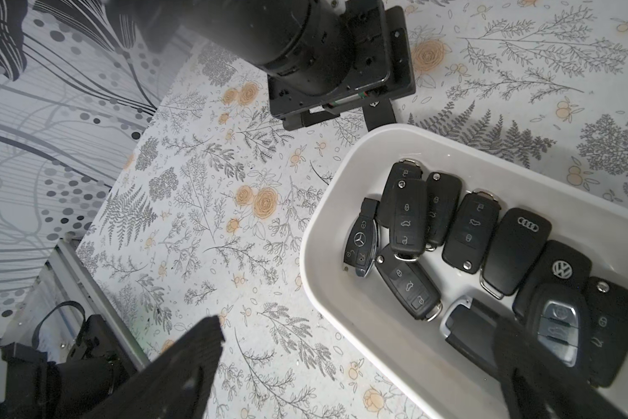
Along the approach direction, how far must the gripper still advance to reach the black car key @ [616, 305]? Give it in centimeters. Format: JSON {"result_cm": 7}
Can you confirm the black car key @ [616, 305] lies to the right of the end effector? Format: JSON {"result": true}
